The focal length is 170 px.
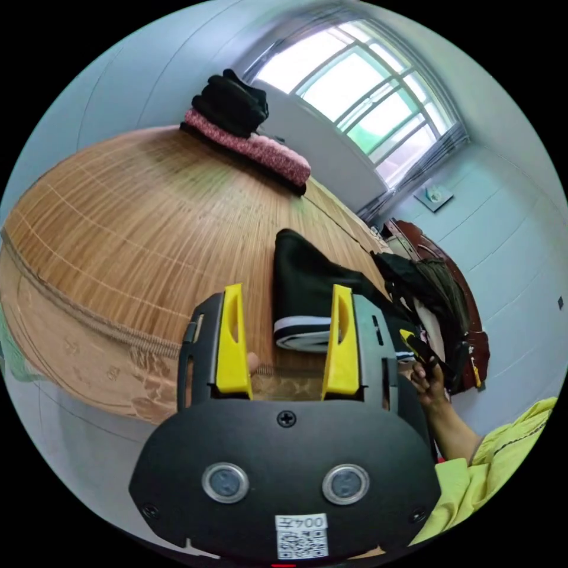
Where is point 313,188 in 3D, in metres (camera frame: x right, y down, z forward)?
(0.230, -0.835, 1.223)

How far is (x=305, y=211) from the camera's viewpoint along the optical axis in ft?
2.326

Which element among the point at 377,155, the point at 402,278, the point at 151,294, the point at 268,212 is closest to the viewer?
the point at 151,294

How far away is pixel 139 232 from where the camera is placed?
191 millimetres

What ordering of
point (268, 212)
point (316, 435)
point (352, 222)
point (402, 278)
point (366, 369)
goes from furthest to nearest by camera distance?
point (352, 222) > point (402, 278) > point (268, 212) > point (366, 369) > point (316, 435)

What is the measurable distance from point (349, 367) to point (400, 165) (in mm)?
3712

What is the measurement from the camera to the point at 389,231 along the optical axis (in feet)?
7.775

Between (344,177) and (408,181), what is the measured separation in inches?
51.69

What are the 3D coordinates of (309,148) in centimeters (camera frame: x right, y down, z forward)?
(35.7, -207.4, 192.8)

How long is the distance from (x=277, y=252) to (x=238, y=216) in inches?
5.80

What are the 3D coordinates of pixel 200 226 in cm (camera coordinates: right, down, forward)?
(-16.3, -12.1, 28.2)

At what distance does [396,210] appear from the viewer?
2549 millimetres

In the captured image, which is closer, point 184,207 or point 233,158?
point 184,207

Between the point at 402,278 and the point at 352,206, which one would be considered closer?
the point at 402,278

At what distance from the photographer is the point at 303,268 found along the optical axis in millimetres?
353

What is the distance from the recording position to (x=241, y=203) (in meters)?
0.417

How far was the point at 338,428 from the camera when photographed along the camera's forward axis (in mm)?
42

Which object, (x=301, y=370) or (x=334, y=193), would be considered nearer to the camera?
(x=301, y=370)

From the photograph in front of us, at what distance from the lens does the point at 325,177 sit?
7.465 ft

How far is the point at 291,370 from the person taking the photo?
0.252 m

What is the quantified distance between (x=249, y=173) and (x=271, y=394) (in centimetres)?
74.9

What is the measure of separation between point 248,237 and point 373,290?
0.476 meters

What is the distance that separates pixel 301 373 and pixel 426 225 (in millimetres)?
3082
